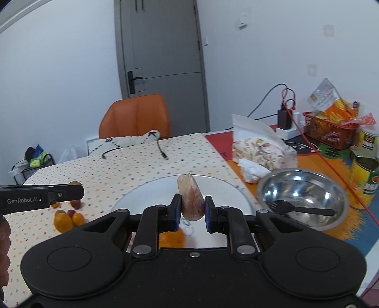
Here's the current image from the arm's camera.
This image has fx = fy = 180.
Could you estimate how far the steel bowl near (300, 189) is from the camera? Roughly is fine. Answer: About 10 in.
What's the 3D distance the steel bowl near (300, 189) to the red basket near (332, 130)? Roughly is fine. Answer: About 14 in.
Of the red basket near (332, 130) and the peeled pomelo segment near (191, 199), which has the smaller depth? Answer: The peeled pomelo segment.
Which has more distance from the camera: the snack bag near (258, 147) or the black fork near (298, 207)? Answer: The snack bag.
